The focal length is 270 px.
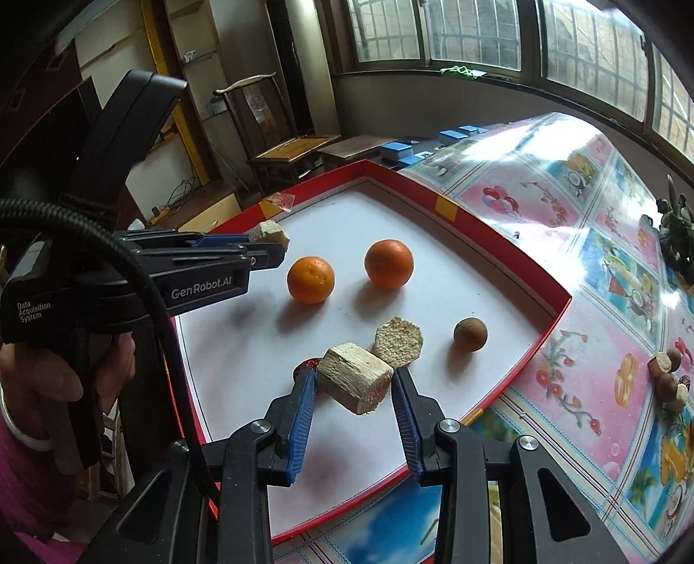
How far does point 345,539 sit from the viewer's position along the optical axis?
0.352 feet

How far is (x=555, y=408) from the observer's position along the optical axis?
129mm

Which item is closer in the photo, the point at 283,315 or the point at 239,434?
the point at 239,434

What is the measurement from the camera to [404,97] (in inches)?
46.38

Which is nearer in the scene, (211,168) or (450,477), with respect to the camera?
(450,477)

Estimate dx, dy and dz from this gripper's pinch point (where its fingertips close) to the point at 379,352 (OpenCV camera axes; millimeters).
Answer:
(16, -11, 23)

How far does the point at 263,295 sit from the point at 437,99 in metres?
1.496

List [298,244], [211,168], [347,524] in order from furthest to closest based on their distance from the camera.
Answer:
[211,168]
[298,244]
[347,524]

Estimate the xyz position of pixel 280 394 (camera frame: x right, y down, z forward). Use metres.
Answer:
(-0.044, 0.054, 0.161)

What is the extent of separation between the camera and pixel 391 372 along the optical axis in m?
0.119

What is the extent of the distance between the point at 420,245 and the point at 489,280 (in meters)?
0.067

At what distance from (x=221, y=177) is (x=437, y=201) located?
1867 millimetres

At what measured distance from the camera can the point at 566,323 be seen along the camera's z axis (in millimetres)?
163

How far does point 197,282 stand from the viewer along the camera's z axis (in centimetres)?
9.2

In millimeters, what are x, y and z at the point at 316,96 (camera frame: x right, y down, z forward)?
(-211, -1381, 1326)

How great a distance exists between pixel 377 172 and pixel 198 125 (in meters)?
1.755

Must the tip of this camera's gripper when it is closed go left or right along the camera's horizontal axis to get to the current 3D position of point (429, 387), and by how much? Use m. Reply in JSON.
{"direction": "right", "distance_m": 0.047}

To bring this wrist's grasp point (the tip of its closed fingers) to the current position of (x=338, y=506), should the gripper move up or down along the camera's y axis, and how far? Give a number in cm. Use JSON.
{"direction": "down", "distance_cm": 7.0}

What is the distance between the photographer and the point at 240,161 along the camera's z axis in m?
1.488

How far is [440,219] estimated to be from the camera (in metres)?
0.233

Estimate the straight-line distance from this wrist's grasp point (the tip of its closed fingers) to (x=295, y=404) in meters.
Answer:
0.044

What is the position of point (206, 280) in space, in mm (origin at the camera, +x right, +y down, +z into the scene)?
(-58, -11, 97)

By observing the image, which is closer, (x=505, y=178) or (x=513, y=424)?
(x=513, y=424)

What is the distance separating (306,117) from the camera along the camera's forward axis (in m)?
1.412

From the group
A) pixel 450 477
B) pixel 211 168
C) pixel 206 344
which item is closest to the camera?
pixel 450 477

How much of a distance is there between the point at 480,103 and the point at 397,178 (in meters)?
1.229

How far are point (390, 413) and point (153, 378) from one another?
18.1cm
